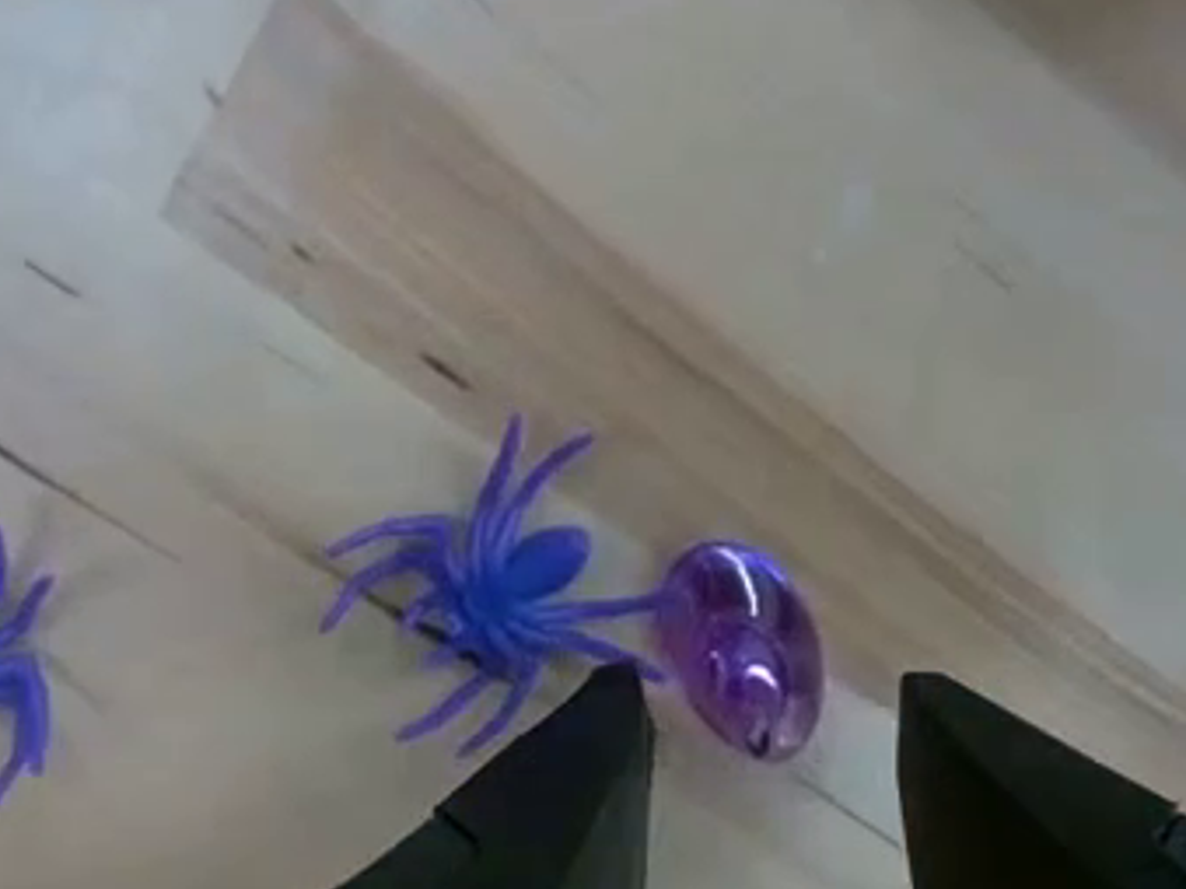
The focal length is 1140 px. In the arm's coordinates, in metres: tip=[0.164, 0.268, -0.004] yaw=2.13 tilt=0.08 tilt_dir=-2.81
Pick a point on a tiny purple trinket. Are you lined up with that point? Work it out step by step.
Tiny purple trinket: pixel (732, 624)
Where the gripper would land: (784, 722)
Error right in the picture: about -0.005 m
Error up in the picture: about 0.010 m
Picture right, in the arm's axes = (cos(yaw), sin(yaw)) = (cos(2.13), sin(2.13)) = (-0.531, 0.848)
Picture up, in the arm's axes = (-sin(yaw), cos(yaw)) = (-0.848, -0.531)
Move = error right * picture right + error up * picture up = -0.005 * (-0.531, 0.848) + 0.010 * (-0.848, -0.531) = (-0.006, -0.010) m
Goal = tip + move = (0.164, 0.268) + (-0.006, -0.010) = (0.158, 0.258) m
Length of the move = sqrt((-0.006)^2 + (-0.010)^2) = 0.012 m
Lined up (within 0.02 m)? 0.012 < 0.02, so yes
